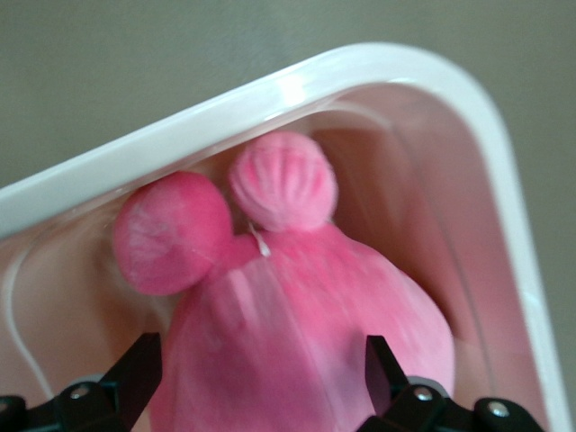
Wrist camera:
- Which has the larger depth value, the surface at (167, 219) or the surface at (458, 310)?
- The surface at (458, 310).
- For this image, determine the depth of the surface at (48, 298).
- 211 millimetres.
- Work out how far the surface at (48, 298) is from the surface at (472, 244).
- 244 millimetres.
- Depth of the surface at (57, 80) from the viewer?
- 210 millimetres.
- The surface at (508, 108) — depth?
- 295 millimetres.
